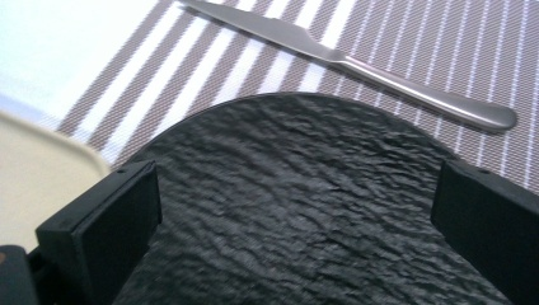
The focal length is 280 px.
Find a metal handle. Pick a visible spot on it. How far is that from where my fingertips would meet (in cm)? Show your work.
Where the fingertips would meet: at (290, 168), depth ~ 11.2 cm
Metal handle: at (491, 117), depth ~ 16.1 cm
Ahead = object depth - fingertip depth = 16.1 - 11.2 = 4.9 cm
Right of the fingertips ~ 12.1 cm
Down from the fingertips ~ -2.7 cm
Total distance = sqrt(ahead**2 + right**2 + down**2) = sqrt(4.9**2 + 12.1**2 + (-2.7)**2) = 13.3 cm
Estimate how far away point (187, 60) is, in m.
0.183
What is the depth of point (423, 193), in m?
0.134
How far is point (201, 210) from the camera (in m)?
0.134
